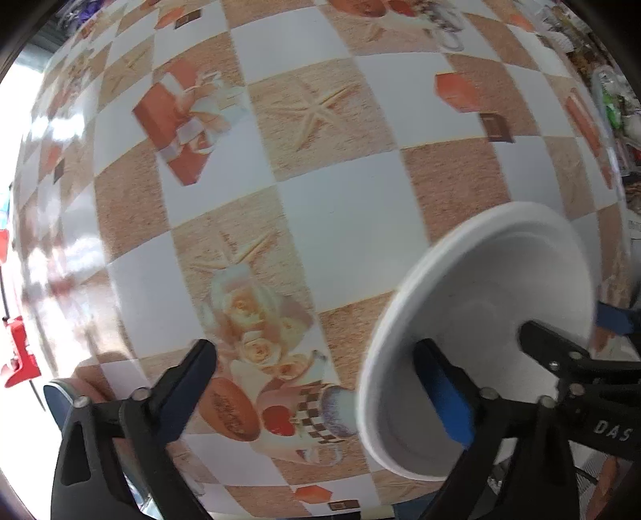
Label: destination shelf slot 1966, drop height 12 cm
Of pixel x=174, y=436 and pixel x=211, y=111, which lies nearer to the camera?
pixel x=174, y=436
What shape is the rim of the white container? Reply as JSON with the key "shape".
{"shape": "round"}
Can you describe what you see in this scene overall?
I'm looking down at a table with a shiny covering printed with checks, roses, starfish and gift boxes. A white bowl sits tilted on the right, with a black gripper arm reaching into it. Another black gripper is at the lower left, and there is clutter beyond the table's edges.
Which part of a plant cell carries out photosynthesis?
The chloroplast
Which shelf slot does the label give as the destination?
The label gives shelf slot 1966 as the destination.
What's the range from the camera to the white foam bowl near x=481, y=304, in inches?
4.6
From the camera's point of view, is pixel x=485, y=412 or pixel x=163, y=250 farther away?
pixel x=163, y=250
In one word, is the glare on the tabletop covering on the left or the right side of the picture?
Left
